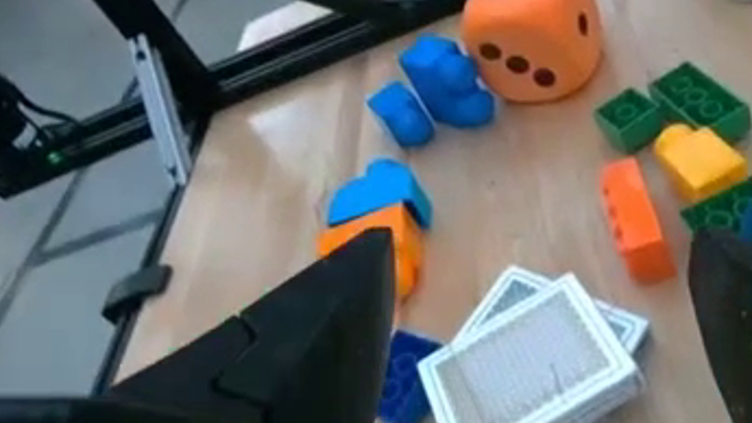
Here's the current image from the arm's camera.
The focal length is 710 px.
Measure the width of the small green brick at (631, 116) from the image.
(1) 4 cm
(2) 7 cm
Answer: (1) 4 cm
Guess how far the small green brick at (631, 116) is from the lens.
(1) 21 cm
(2) 10 cm
(3) 94 cm
(4) 44 cm
Answer: (4) 44 cm
depth from camera for the orange die at (535, 40)
(1) 6 cm
(2) 24 cm
(3) 49 cm
(4) 12 cm
Answer: (3) 49 cm
